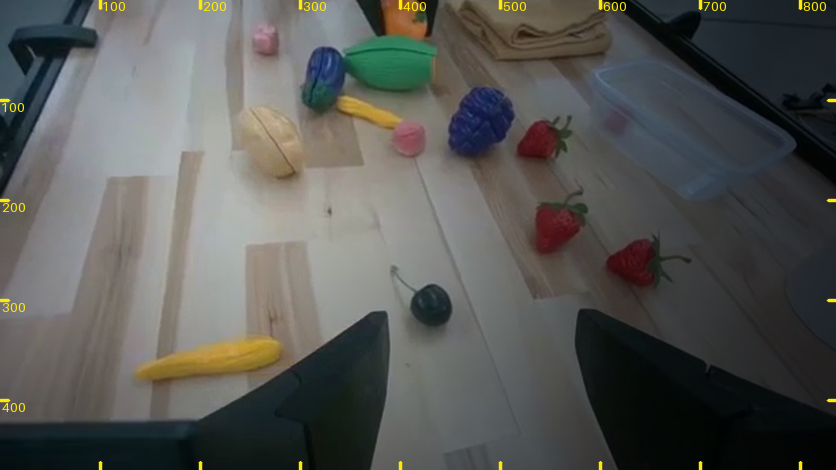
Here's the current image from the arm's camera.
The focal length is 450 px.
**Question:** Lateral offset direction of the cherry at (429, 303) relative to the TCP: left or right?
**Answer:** Easy: left.

